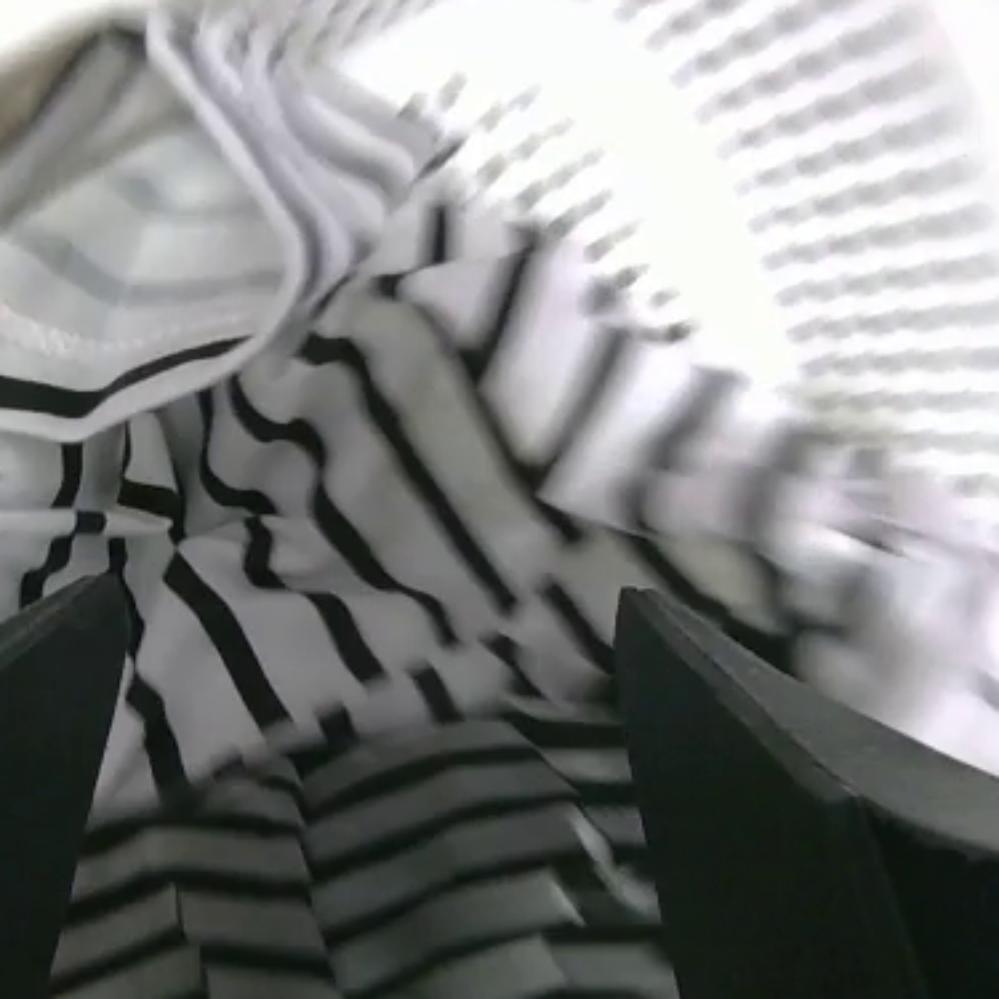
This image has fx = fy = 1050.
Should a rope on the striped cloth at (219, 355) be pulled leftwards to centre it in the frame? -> no
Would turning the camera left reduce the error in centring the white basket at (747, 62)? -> no
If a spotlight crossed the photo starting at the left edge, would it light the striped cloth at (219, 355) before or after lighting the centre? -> before
